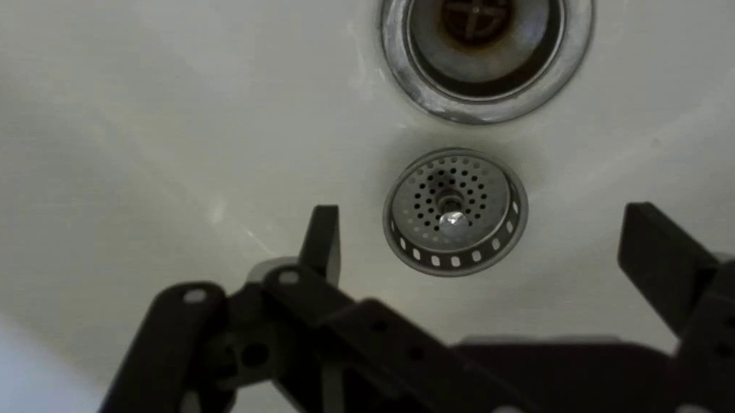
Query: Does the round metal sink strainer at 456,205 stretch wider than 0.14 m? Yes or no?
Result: no
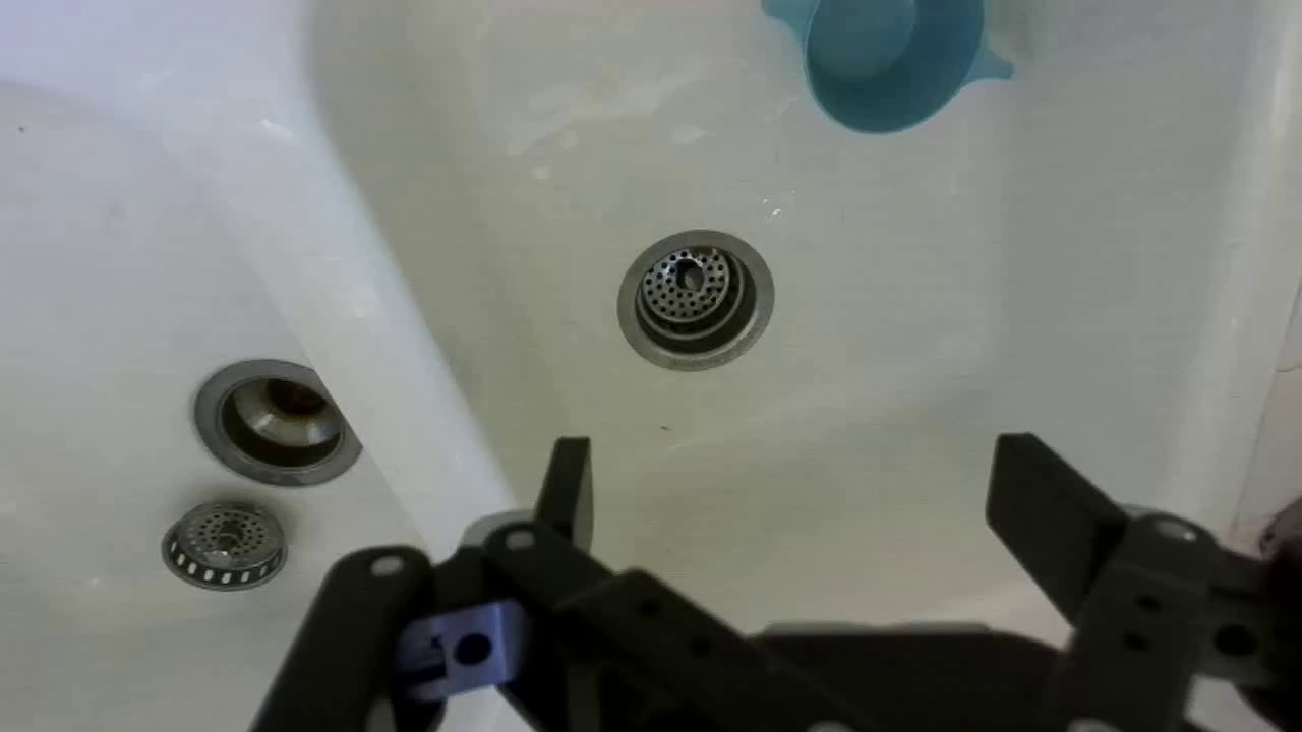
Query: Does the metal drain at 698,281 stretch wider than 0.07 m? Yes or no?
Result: yes
